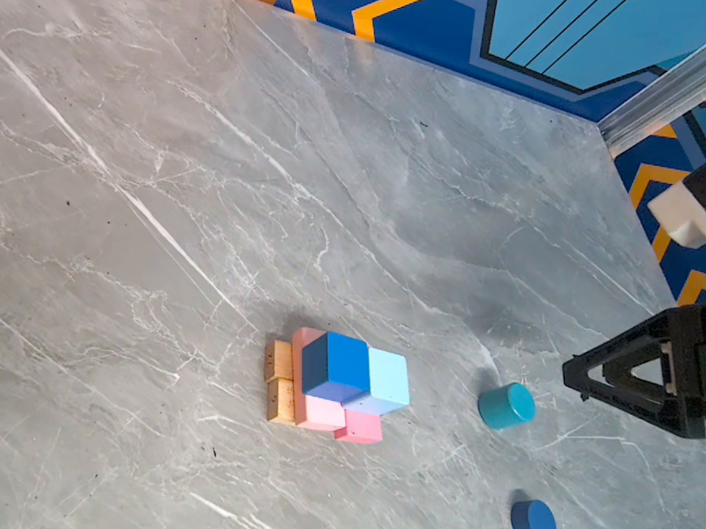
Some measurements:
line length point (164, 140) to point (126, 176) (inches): 1.9
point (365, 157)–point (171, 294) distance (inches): 10.0
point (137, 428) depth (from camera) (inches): 10.7
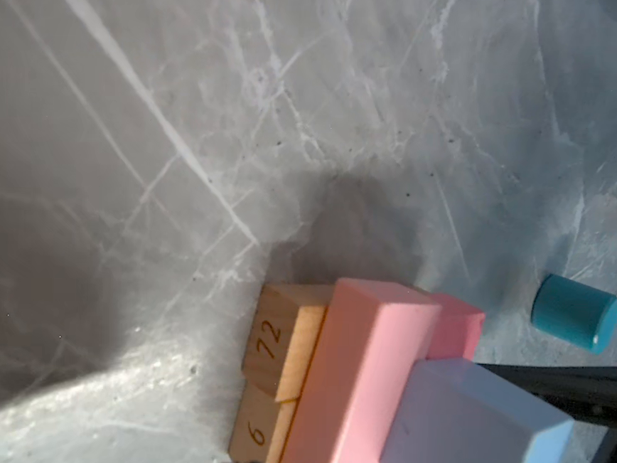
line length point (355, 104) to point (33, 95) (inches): 3.3
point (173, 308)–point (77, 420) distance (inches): 1.2
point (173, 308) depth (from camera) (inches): 4.3
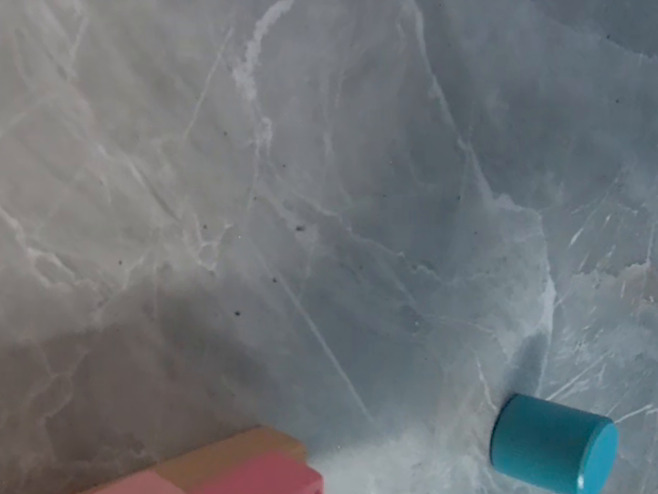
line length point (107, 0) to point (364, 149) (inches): 3.2
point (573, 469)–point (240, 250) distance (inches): 6.3
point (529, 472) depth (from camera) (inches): 9.9
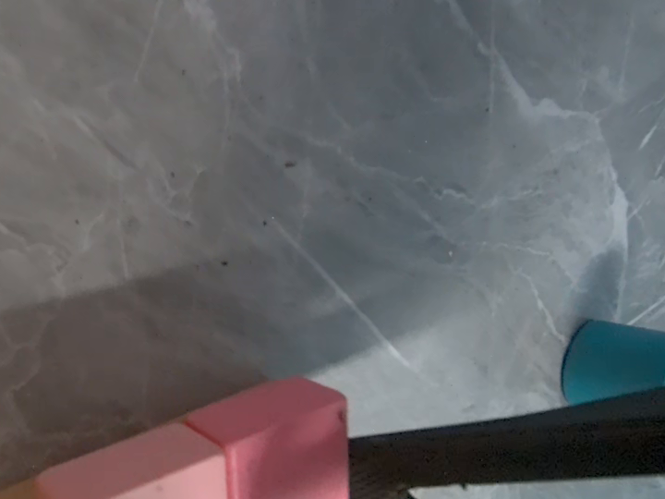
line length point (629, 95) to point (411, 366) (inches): 4.7
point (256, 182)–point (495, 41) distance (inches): 3.4
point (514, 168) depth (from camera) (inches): 8.1
